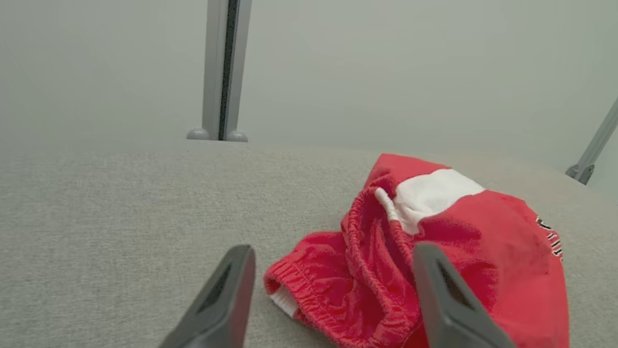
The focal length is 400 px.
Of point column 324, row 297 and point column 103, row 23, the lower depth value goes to point column 324, row 297.
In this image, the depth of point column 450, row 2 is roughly 80.6cm.
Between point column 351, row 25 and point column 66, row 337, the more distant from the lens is point column 351, row 25.
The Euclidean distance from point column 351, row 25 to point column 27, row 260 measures 67.8cm.
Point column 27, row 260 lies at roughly 23.0cm from the camera.
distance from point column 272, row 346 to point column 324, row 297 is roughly 3.8cm
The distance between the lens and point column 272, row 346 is 20.6cm.
